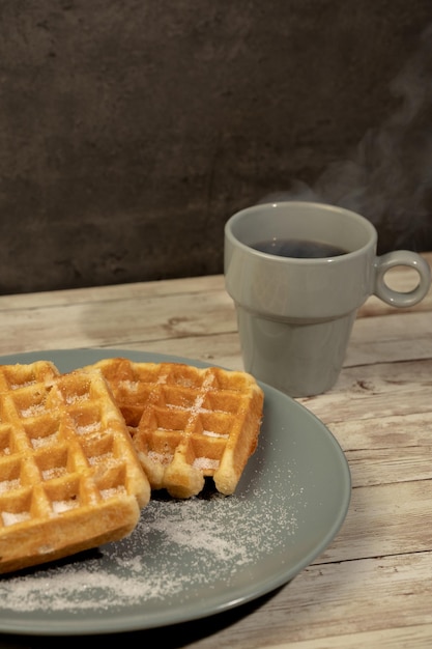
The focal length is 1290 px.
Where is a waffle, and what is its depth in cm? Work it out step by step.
Position in the image: (188, 422)
Opposite edges: (96, 364), (246, 459)
Apparent size = √((246 - 96)² + (459 - 364)²) = 178 px
Real size ≈ 9.8 cm
Depth = focal length × real size / apparent size = 1290 × 9.8 / 178 = 71.0 cm
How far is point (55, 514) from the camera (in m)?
0.622
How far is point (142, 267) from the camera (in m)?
0.956
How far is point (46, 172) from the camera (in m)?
0.899
